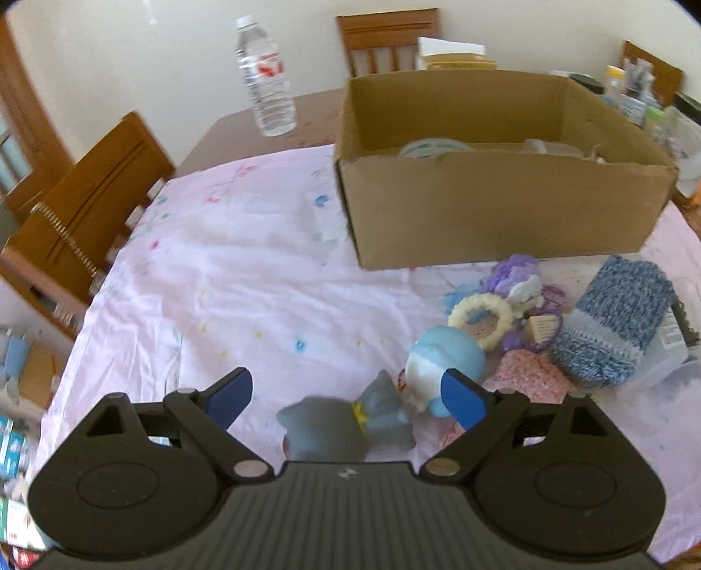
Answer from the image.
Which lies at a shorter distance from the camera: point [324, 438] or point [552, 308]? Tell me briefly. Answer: Between point [324, 438] and point [552, 308], the one closer to the camera is point [324, 438].
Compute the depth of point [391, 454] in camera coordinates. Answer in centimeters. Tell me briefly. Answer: Relative to the camera, point [391, 454] sits at a depth of 18.1 centimetres.
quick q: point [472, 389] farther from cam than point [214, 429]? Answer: yes
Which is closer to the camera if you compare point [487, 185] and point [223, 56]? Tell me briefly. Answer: In the comparison between point [487, 185] and point [223, 56], the closer to the camera is point [487, 185].
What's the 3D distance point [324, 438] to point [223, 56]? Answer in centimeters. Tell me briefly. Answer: The distance separating point [324, 438] and point [223, 56] is roughly 146.7 centimetres.
